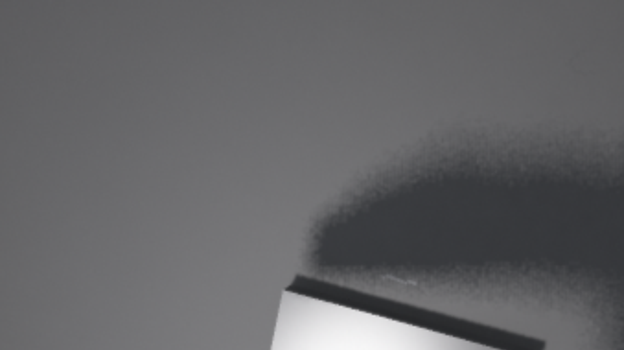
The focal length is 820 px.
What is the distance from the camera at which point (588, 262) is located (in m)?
0.159

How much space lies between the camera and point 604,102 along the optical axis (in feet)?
0.511

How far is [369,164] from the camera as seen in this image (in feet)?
0.554

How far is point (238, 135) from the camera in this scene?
176 millimetres

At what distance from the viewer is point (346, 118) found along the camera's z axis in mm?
169

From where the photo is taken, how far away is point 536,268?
0.161m

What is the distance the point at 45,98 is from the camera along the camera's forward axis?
18.8 centimetres

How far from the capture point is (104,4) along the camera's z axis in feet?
0.598
